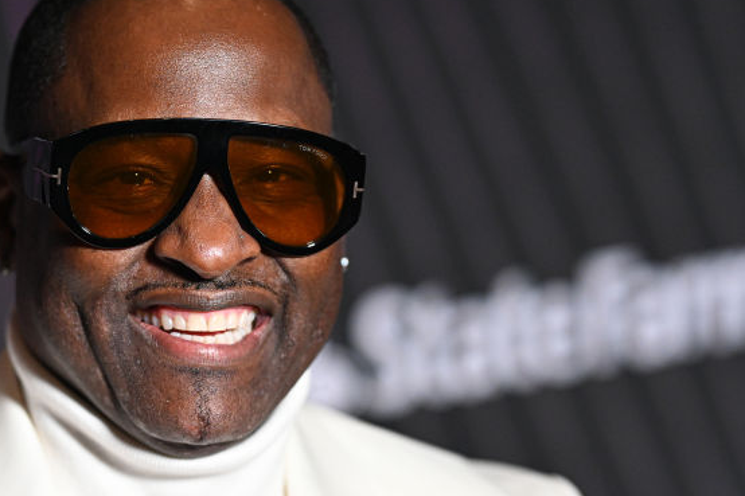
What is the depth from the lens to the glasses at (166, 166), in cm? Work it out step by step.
Opposite edges: (22, 175), (365, 190)
True size across the view ≈ 16.5 cm
Size in pixels = √((365 − 22)² + (190 − 175)²) = 343 px
Focal length ≈ 3250 px
Depth = focal length × true size / size in pixels = 3250 × 16.5 / 343 = 156.3 cm
